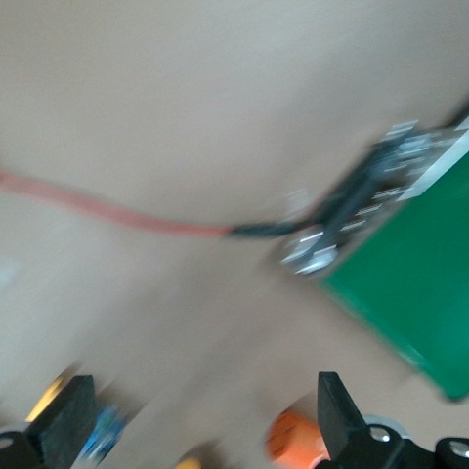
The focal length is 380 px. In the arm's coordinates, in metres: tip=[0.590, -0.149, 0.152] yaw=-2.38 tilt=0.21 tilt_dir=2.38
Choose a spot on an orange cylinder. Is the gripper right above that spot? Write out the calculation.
Orange cylinder: pixel (295, 445)
Spot straight below the gripper: (217, 256)
Error right in the image ≈ 0.063 m
Error up in the image ≈ -0.163 m
Image right, in the arm's axes = (cos(yaw), sin(yaw)) = (cos(-2.38), sin(-2.38)) = (-0.724, -0.690)
Image up, in the arm's axes = (-sin(yaw), cos(yaw)) = (0.690, -0.724)
Move = error right × image right + error up × image up = 0.063 × (-0.724, -0.690) + (-0.163) × (0.690, -0.724) = (-0.158, 0.075) m
Target = tip + move = (0.590, -0.149) + (-0.158, 0.075) = (0.432, -0.074) m
Length of the move = √((-0.158)² + 0.075²) = 0.175 m
Lined up (within 0.02 m)? 0.175 ≥ 0.02, so no
